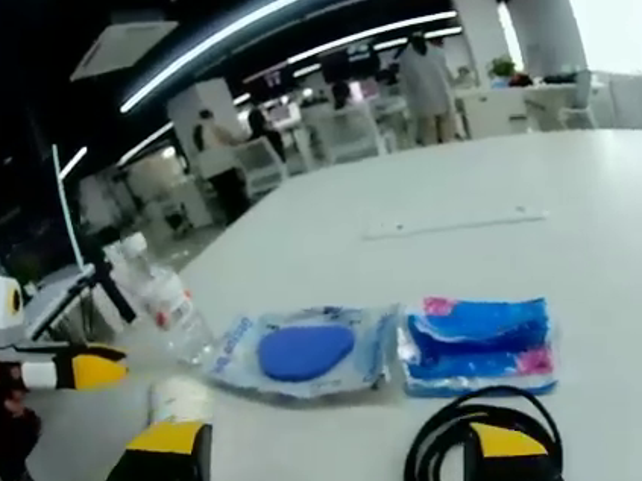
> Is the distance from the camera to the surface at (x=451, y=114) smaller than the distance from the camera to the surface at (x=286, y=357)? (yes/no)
No
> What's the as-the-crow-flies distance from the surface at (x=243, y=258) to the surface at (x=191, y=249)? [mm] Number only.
3174
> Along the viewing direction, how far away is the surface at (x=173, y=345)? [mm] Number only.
356
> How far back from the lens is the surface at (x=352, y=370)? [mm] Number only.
266
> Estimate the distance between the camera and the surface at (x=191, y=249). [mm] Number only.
3513
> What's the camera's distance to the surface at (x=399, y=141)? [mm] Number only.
2967
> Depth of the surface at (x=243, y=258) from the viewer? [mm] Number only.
636
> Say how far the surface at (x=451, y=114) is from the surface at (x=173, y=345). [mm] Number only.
2827
